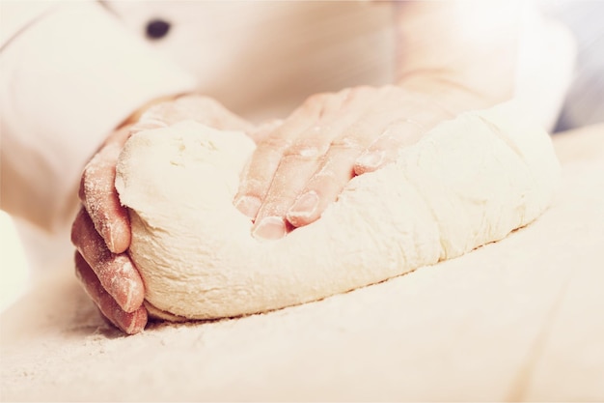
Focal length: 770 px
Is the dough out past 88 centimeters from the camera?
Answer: No
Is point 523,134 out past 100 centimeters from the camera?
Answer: No
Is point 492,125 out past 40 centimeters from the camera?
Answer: Yes
